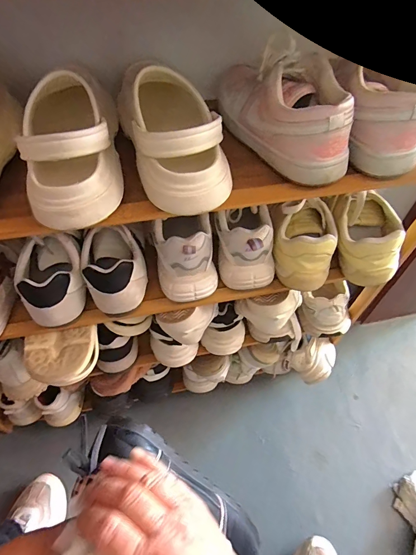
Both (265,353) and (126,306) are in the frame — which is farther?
(265,353)

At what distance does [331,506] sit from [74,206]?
0.762 meters

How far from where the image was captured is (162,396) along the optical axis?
0.788 meters

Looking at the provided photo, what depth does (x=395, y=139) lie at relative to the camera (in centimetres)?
34.7

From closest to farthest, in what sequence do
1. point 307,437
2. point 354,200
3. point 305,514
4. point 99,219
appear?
1. point 99,219
2. point 354,200
3. point 305,514
4. point 307,437

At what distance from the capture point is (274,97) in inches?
13.54

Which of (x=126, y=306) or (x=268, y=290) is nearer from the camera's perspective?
(x=126, y=306)

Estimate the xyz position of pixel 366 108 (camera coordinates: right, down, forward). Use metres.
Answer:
(0.165, -0.175, 0.344)

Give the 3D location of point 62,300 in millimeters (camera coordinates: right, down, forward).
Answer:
(-191, 30, 434)

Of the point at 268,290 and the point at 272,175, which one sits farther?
the point at 268,290

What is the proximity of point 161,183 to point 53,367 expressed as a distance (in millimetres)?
298

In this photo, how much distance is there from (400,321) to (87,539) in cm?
95.0

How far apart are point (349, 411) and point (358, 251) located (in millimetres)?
525

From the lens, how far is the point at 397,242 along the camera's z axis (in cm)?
44.4

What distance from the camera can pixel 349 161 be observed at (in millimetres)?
369

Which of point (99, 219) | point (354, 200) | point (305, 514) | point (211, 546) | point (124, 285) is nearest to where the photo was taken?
point (211, 546)

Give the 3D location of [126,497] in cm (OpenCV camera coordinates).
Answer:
(-6.0, 16.2, 24.4)

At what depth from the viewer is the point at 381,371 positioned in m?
0.879

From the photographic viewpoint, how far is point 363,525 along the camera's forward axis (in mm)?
668

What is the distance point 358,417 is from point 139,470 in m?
0.710

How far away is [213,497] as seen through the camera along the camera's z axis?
345mm

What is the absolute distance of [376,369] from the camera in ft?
2.890
